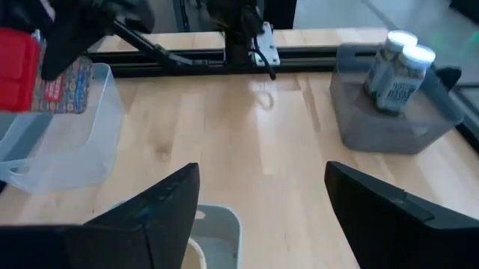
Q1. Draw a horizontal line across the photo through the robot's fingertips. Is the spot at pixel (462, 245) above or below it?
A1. below

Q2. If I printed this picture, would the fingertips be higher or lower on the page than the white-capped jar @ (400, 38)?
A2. lower

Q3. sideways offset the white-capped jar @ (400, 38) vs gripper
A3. right by 0.26 meters

